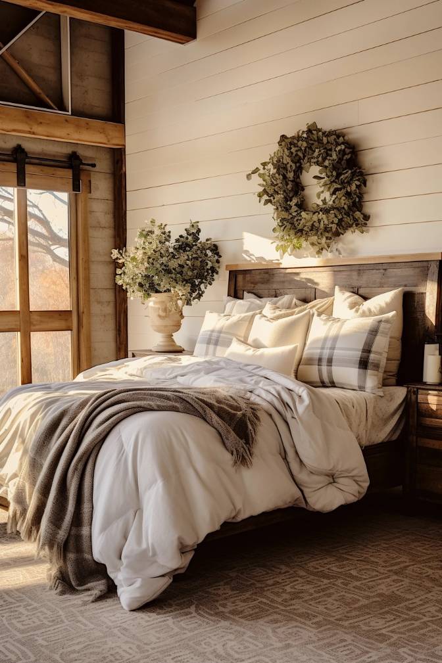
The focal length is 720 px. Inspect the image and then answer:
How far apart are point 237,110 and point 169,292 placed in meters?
1.49

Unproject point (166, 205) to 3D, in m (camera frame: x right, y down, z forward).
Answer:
(-0.47, -1.08, 6.20)

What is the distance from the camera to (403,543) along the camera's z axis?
3.50 metres

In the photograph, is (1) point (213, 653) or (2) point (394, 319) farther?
(2) point (394, 319)

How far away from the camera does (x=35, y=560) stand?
10.8 feet

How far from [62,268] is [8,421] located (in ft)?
10.0

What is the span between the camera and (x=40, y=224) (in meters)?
6.20

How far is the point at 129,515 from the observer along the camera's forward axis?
9.12ft

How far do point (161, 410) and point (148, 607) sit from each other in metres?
0.77

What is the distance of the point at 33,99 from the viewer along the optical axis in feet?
20.1

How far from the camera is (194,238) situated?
5621mm

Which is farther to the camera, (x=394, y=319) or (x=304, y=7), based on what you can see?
(x=304, y=7)

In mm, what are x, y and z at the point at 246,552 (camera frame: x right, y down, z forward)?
(123, 1046, 3406)

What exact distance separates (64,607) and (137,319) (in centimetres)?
395

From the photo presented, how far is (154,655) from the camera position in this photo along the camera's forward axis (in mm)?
2365

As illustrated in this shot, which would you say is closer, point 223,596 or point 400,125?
point 223,596

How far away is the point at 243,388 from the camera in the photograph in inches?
140

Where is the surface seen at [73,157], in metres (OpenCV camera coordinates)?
(-1.30, -1.54, 6.36)

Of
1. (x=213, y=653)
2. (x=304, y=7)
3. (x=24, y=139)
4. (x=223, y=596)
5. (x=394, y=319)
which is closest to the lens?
(x=213, y=653)

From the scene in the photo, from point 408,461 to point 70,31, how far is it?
15.5 feet

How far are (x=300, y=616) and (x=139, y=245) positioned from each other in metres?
3.54

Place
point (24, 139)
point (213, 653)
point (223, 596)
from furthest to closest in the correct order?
point (24, 139), point (223, 596), point (213, 653)

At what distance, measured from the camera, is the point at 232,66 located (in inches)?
217
